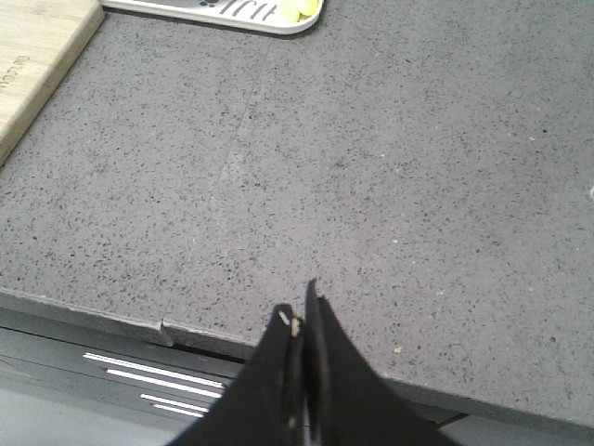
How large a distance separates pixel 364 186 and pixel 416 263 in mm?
68

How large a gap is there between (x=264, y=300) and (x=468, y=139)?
20.4 centimetres

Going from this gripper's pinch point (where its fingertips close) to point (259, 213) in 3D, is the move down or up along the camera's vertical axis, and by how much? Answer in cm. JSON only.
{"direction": "up", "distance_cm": 3.1}

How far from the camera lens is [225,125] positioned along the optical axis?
1.170ft

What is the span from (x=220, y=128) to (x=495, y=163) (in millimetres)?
211

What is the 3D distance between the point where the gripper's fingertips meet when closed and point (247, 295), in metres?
0.174

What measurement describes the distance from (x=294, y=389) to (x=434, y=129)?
1.046 ft

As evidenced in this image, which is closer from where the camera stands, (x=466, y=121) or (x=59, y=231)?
(x=59, y=231)

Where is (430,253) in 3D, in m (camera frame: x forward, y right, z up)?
(0.305, 0.091, -0.027)

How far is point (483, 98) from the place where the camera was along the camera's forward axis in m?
0.383

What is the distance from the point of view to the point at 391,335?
0.275 meters

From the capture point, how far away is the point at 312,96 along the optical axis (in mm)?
377

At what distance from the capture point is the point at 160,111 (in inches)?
14.30

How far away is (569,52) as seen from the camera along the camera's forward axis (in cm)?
41.7

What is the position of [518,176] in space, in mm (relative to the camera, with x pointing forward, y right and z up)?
(341, 166, 27)

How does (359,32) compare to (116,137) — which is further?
(359,32)

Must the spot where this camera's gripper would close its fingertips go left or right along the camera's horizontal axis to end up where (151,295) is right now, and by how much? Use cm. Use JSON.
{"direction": "left", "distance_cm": 9.1}

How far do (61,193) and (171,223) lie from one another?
0.273 ft

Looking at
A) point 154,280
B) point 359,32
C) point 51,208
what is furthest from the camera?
point 359,32

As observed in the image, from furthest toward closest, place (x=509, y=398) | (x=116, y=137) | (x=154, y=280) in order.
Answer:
1. (x=116, y=137)
2. (x=154, y=280)
3. (x=509, y=398)

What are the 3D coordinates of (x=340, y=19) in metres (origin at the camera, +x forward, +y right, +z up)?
(0.432, 0.043, 0.180)

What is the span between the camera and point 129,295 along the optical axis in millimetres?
285

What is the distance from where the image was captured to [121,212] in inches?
12.43

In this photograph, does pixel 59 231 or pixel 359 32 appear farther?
pixel 359 32

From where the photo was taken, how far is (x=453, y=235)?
0.313m

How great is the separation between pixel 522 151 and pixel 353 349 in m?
0.320

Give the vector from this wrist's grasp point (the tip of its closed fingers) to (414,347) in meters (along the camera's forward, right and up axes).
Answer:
(0.155, 0.068, -0.048)
